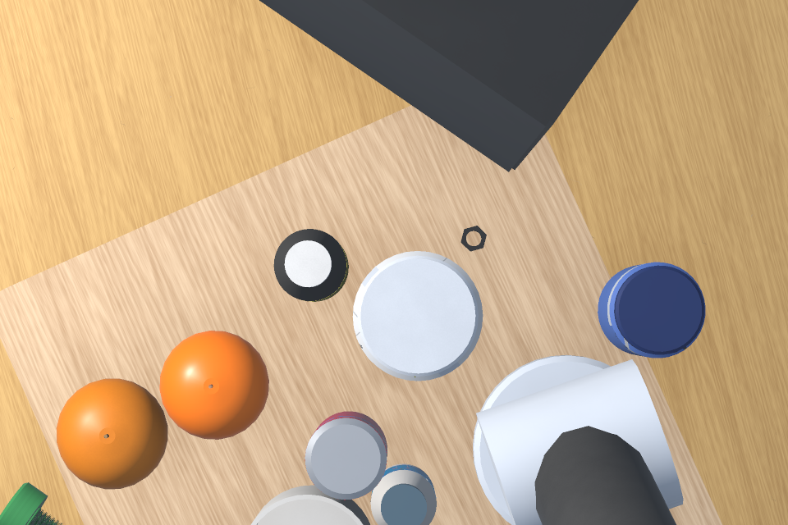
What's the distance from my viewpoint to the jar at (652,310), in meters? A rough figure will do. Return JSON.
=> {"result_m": 1.9}
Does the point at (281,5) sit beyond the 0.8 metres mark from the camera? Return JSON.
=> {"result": true}
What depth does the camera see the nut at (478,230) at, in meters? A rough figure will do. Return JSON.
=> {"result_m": 2.0}
